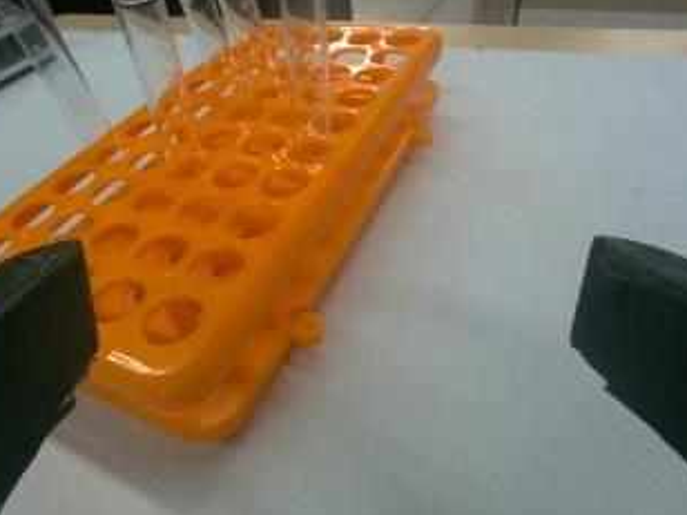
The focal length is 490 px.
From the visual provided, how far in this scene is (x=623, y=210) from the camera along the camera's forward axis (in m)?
0.224

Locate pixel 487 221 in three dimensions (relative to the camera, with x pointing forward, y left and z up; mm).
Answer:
(230, -65, 16)

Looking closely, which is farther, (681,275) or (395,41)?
(395,41)

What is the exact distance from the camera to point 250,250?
15.2cm

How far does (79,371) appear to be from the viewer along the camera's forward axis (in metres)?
0.077

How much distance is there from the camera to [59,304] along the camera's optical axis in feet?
0.234

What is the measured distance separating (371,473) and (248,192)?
0.338 feet

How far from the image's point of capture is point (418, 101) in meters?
0.271

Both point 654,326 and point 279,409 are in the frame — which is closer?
point 654,326

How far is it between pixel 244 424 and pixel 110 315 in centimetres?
5.9

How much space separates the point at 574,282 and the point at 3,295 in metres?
0.193

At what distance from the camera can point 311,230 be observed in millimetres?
166

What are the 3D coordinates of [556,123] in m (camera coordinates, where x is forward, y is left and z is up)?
(0.283, -0.118, 0.075)

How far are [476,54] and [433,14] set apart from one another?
7.708ft

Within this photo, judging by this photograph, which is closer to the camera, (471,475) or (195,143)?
(471,475)

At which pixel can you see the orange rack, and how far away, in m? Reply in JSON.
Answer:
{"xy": [228, 215], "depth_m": 0.166}

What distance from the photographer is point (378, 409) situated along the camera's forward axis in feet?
0.543

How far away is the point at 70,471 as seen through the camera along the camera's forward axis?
0.505 ft
